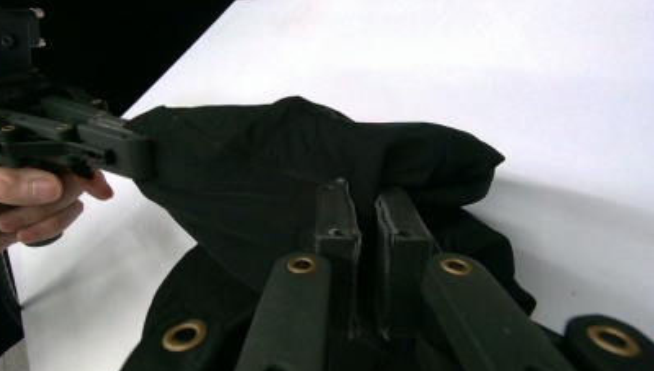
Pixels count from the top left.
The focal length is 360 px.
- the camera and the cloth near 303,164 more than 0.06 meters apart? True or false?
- True.
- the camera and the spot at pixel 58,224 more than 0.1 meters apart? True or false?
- True.
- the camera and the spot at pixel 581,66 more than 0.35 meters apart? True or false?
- False.
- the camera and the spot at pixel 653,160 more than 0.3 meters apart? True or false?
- False.
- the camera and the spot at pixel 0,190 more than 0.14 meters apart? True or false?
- True.
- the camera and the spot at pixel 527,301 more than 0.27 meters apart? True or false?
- False.
